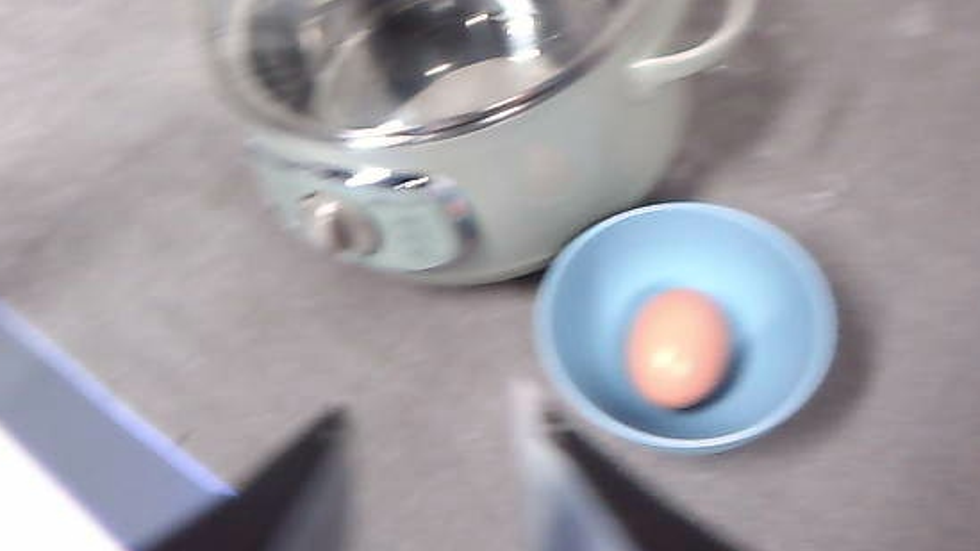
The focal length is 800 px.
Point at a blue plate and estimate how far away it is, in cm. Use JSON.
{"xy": [716, 250], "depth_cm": 38.6}
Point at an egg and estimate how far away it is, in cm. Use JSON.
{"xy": [681, 330], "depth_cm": 36.6}
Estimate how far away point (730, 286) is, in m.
0.390
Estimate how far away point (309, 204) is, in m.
0.388
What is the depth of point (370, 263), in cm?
40.9
